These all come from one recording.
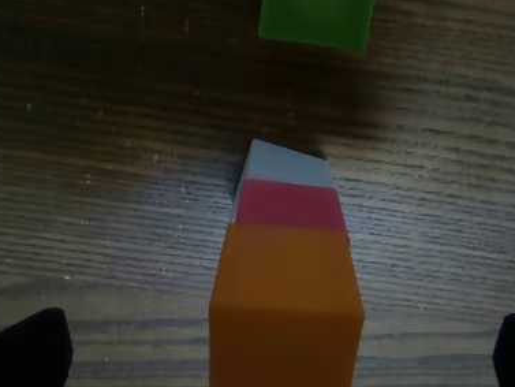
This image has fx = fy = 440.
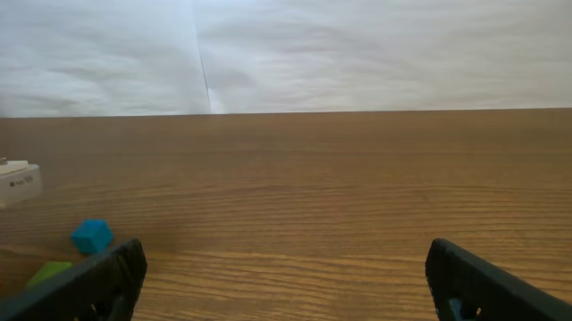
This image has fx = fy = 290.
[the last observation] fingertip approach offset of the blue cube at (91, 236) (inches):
6.5
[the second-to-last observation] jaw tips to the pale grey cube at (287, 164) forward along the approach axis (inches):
1.9
